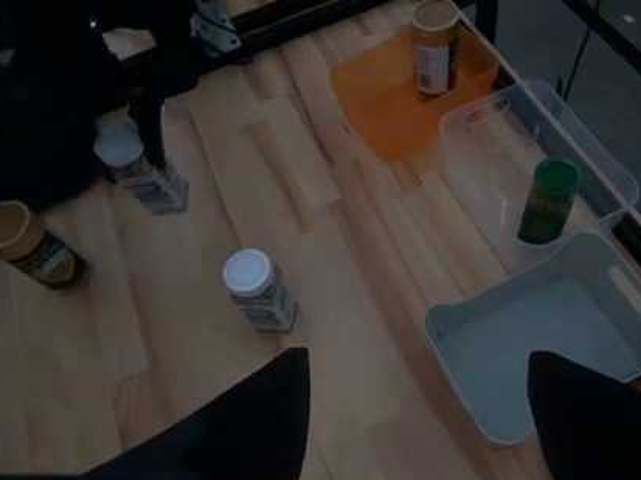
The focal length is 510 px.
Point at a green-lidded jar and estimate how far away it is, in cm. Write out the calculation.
Location: (556, 179)
Edges: (528, 196), (570, 207)
Size in pixels = sqrt((570 - 528)^2 + (207 - 196)^2) = 43 px
Real size ≈ 4.1 cm
Distance from the camera = focal length * real size / size in pixels = 510 * 4.1 / 43 = 48.6 cm
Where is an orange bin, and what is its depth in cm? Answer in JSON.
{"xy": [394, 118], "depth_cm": 67.0}
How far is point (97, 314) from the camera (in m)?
0.580
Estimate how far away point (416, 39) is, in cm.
60.9
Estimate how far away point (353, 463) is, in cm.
48.4
